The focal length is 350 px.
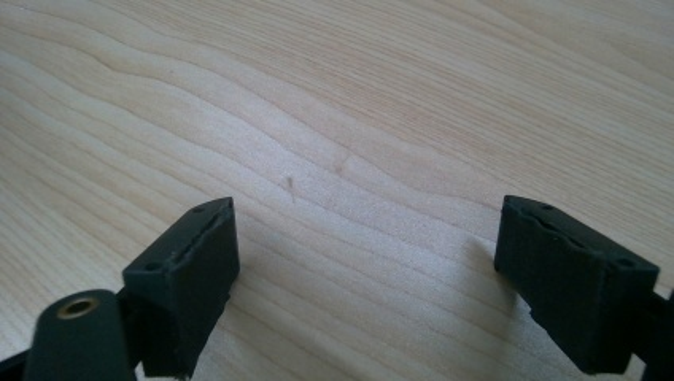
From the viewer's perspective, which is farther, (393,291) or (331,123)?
(331,123)

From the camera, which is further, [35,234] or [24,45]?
[24,45]

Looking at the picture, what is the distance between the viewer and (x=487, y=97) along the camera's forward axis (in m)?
0.136

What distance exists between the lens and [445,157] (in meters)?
0.122

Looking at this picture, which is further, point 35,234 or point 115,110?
point 115,110

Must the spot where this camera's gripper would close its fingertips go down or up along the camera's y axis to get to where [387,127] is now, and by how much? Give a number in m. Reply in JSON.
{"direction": "up", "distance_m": 0.030}

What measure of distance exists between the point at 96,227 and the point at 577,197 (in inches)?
6.17

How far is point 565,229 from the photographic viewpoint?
0.225ft

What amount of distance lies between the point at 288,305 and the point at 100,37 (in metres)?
0.149

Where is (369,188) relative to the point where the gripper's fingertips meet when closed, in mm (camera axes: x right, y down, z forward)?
(2, -7, 3)

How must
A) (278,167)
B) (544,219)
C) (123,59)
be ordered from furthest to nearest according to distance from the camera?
(123,59)
(278,167)
(544,219)

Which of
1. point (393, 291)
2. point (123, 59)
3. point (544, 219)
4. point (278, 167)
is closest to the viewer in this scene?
point (544, 219)

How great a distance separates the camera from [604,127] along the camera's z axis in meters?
0.129

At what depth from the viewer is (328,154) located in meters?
0.123

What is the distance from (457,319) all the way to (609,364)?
3.8 centimetres

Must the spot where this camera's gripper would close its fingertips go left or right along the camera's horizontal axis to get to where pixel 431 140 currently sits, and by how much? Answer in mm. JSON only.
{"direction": "right", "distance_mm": 26}

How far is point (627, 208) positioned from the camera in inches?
4.43

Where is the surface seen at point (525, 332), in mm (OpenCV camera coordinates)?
(52, 39, 94)

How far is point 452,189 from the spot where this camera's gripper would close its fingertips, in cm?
3.1

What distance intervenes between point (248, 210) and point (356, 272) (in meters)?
0.040

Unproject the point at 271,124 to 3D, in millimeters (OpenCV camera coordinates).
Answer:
(-24, -25, 129)

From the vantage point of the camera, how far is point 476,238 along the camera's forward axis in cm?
10.7

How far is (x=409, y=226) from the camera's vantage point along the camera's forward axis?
0.109m

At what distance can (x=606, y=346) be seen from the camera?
0.061m

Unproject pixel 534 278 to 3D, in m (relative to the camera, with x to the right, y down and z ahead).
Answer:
(0.043, 0.019, 0.074)

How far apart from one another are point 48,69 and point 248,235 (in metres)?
0.120

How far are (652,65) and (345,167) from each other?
14.0 centimetres
